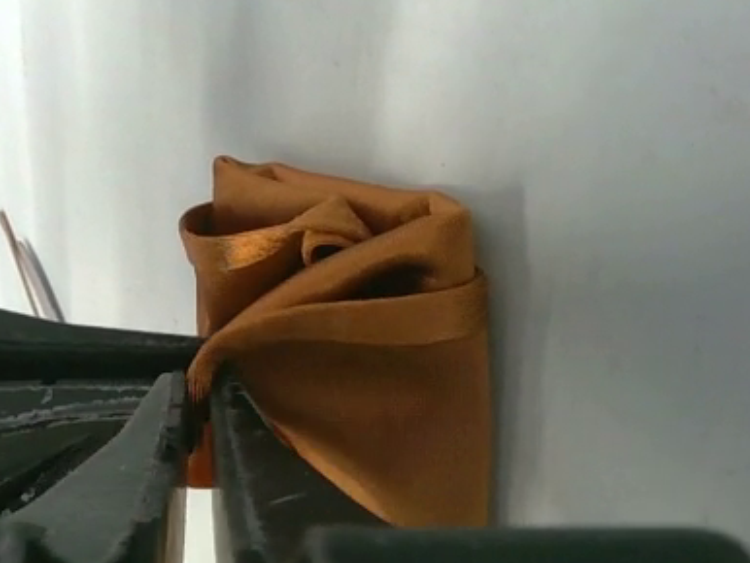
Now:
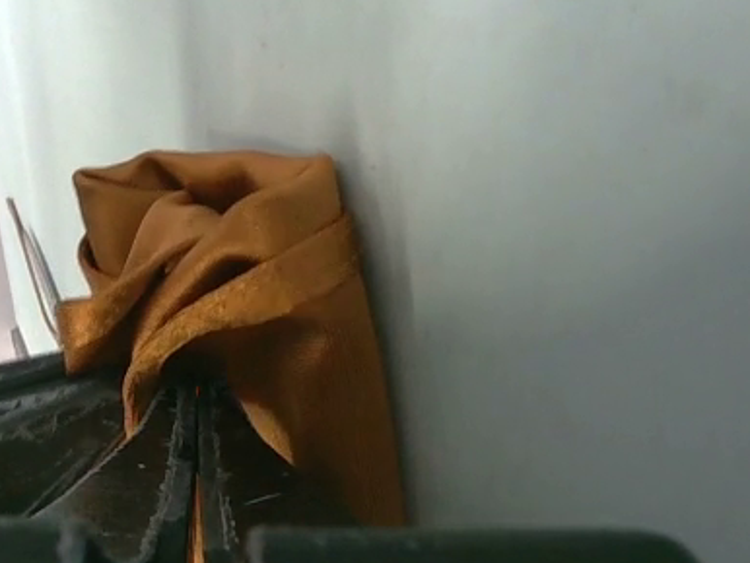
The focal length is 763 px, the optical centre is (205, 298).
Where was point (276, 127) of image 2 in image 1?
[332, 132]
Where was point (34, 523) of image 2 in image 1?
on the gripper
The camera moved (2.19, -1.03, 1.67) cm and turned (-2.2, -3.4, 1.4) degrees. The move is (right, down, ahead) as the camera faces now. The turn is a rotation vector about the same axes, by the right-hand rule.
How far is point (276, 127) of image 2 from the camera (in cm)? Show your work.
In image 1: (332, 132)
Lens distortion: small
Corrected for the turn = (332, 132) rotated by (2.2, 3.4, -1.4) degrees = (376, 95)
Parallax in x = 376 - 276 = 100 px
Pixels from centre = 376 - 205 = 171 px
Depth = (focal length × move right - pixels from centre × move ahead) / parallax = (763 × 2.19 - 171 × 1.67) / 100 = (1670.97 - 285.57) / 100 = 1385.4 / 100 = 13.9 cm
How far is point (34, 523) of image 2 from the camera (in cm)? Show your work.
In image 1: it moves with the camera, so can't triangulate
Depth by eye ≈ 3.5 cm
